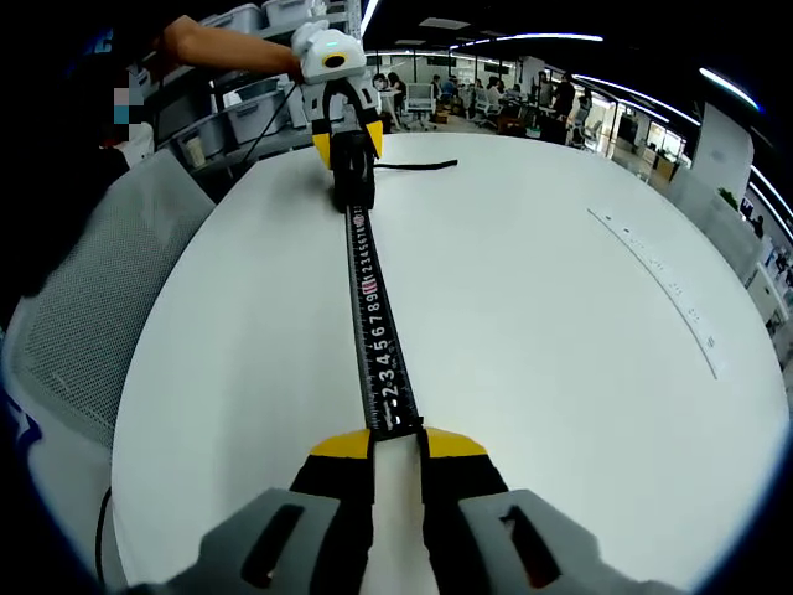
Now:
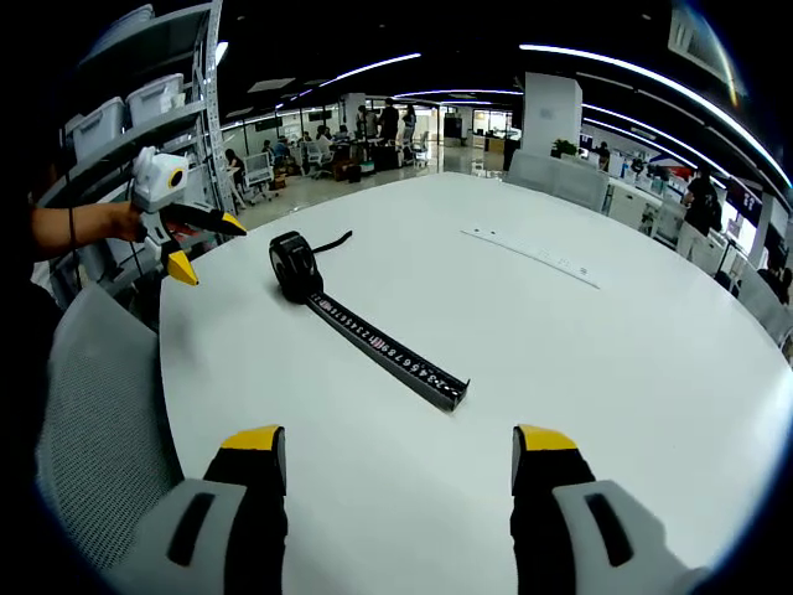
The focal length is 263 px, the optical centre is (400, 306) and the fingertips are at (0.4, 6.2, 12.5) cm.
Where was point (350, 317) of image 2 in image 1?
[367, 243]
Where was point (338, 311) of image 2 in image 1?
[364, 232]
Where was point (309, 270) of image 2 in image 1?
[359, 175]
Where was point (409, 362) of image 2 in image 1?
[376, 321]
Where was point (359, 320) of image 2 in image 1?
[373, 250]
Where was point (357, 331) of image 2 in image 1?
[362, 262]
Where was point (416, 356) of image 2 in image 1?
[391, 319]
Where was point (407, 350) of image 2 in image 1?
[387, 306]
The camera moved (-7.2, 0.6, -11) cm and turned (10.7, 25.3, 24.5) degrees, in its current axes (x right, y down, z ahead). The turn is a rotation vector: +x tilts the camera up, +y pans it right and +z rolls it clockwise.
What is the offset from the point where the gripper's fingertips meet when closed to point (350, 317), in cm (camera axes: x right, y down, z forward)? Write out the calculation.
In image 1: (367, 243)
Lens distortion: small
Corrected for the turn = (367, 243) rotated by (-10.7, -25.3, -24.5) degrees = (221, 336)
Shift in x = 221 - 350 = -129 px
Pixels from centre = 221 - 400 = -179 px
Depth = (focal length · move right - pixels from centre · move ahead) / shift = (263 · (-7.2) - (-179) · (-11)) / (-129) = (-1893.6 - 1969) / (-129) = -3862.6 / (-129) = 29.9 cm
Right of the camera ≈ -5.9 cm
Down from the camera ≈ 1.3 cm
Offset = (right, down, depth) - fingertips = (-5.9, 1.3, 29.9) - (0.4, 6.2, 12.5) = (-6.3, -4.9, 17.4) cm
If I closed now, would that point be between the fingertips? no
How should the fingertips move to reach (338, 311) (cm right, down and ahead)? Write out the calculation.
In image 1: (364, 232)
Lens distortion: small
Corrected for the turn = (364, 232) rotated by (-10.7, -25.3, -24.5) degrees = (212, 325)
Shift in x = 212 - 338 = -126 px
Pixels from centre = 212 - 400 = -188 px
Depth = (focal length · move right - pixels from centre · move ahead) / shift = (263 · (-7.2) - (-188) · (-11)) / (-126) = (-1893.6 - 2068) / (-126) = -3961.6 / (-126) = 31.4 cm
Right of the camera ≈ -7.6 cm
Down from the camera ≈ 0.6 cm
Offset = (right, down, depth) - fingertips = (-7.6, 0.6, 31.4) - (0.4, 6.2, 12.5) = (-8.0, -5.6, 18.9) cm
If I closed now, would that point be between the fingertips? no
